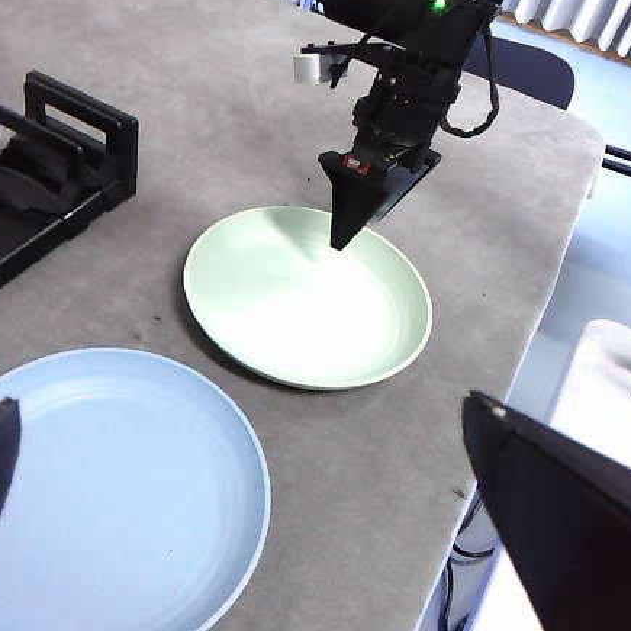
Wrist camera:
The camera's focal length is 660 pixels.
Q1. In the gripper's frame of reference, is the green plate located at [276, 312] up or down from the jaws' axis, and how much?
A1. 13.5 cm down

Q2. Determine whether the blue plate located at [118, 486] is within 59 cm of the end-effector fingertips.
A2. Yes

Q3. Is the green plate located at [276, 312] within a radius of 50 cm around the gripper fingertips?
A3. Yes

